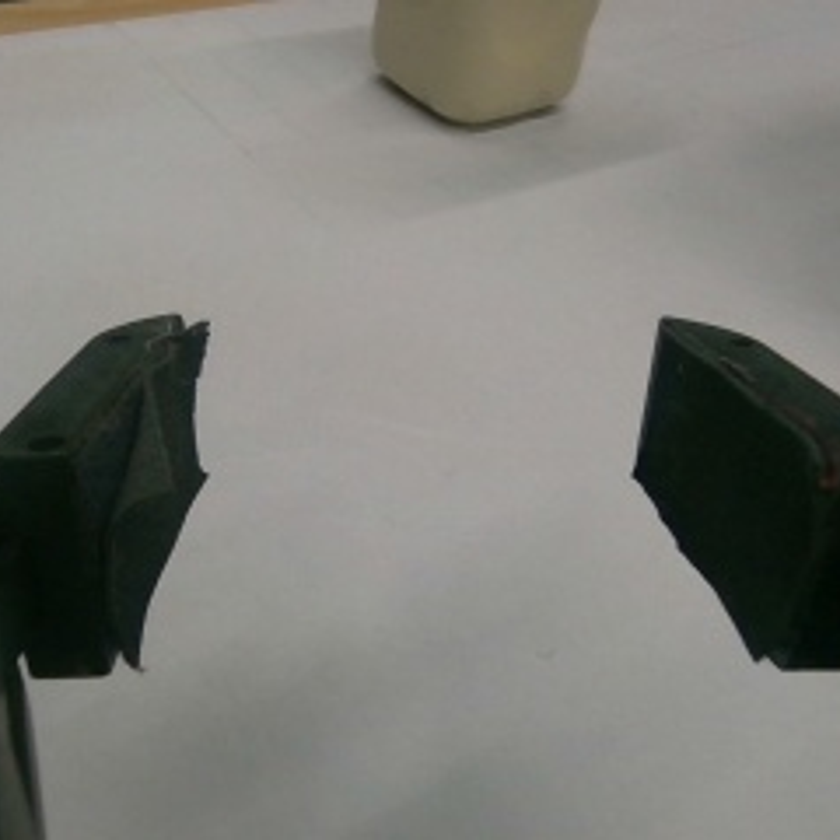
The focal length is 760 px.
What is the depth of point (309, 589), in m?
0.178
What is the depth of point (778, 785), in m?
0.157
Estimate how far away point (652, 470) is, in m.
0.108
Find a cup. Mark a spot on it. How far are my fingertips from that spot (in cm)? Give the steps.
Where the fingertips would meet: pixel (415, 387), depth ≈ 10.8 cm
Cup: pixel (488, 57), depth ≈ 31.8 cm
Ahead = object depth − fingertip depth = 31.8 − 10.8 = 21.0 cm
Right of the fingertips ≈ 4.0 cm
Down from the fingertips ≈ -14.8 cm
Distance = √(ahead² + right² + down²) = √(21.0² + 4.0² + (-14.8)²) = 26.0 cm
